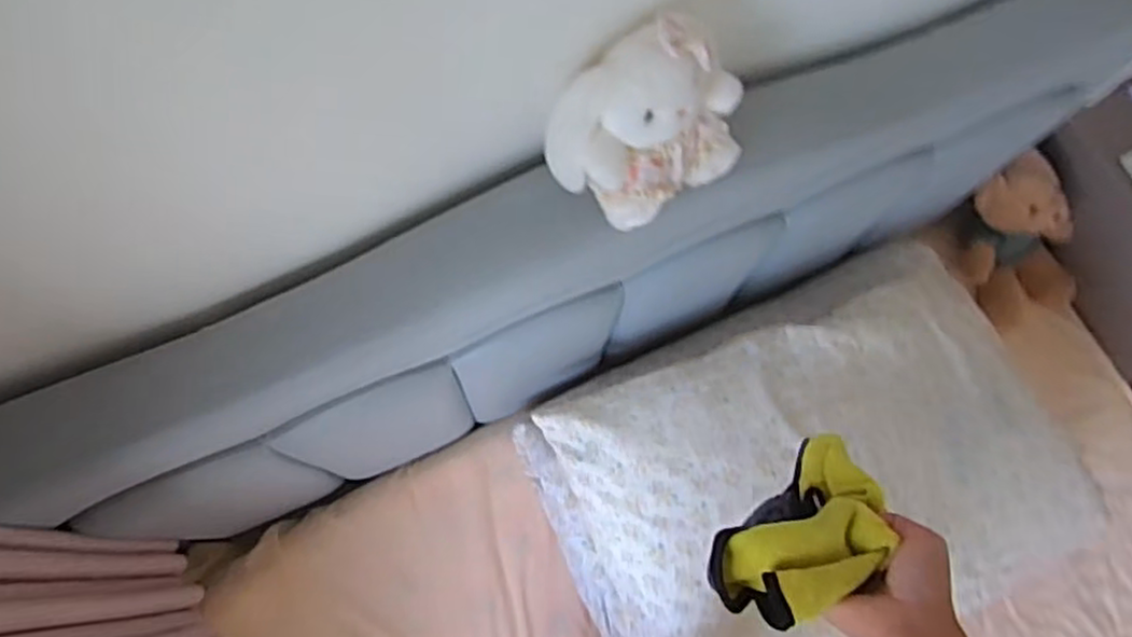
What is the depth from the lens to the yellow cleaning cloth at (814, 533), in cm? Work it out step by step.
Opposite edges: (864, 471), (731, 613)
True size parallel to the image plane ≈ 13.7 cm
Size in pixels = √((864 - 731)² + (613 - 471)²) = 195 px
Focal length ≈ 750 px
Distance = focal length × true size / size in pixels = 750 × 13.7 / 195 = 52.7 cm
